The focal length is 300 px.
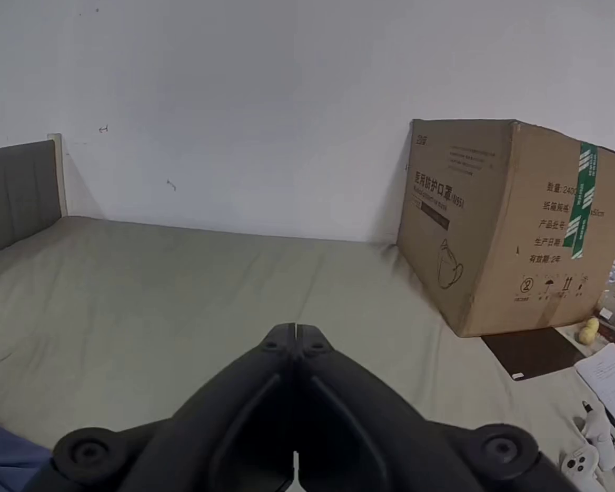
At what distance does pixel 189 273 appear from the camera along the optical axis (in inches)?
31.94

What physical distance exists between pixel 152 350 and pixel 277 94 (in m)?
0.910

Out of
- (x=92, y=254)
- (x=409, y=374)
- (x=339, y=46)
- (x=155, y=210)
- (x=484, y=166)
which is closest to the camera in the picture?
(x=409, y=374)

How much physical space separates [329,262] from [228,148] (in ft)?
1.847

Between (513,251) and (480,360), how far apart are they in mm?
244

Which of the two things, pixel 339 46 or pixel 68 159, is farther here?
pixel 68 159

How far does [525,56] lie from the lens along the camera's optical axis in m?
0.896

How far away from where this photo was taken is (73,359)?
43.0 centimetres

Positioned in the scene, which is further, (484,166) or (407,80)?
(407,80)

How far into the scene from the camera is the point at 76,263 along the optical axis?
744mm

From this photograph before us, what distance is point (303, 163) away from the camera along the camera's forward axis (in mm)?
1087

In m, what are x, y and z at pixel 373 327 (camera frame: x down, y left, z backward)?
(0.189, -0.152, -0.672)

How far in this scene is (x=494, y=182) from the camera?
0.543 m

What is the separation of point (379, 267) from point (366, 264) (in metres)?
0.044

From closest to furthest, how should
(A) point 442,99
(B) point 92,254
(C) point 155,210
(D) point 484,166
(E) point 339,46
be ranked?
(D) point 484,166 < (B) point 92,254 < (E) point 339,46 < (A) point 442,99 < (C) point 155,210

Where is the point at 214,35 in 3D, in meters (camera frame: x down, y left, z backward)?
(-0.770, 0.343, -0.883)

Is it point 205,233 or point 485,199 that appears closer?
point 485,199

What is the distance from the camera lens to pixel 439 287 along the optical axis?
78.4cm

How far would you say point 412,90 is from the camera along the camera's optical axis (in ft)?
3.222

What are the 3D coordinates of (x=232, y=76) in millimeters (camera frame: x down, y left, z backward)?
(-616, 272, -951)

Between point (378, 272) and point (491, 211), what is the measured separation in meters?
0.437

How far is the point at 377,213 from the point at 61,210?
1423 mm

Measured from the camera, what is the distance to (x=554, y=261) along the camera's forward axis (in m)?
0.569
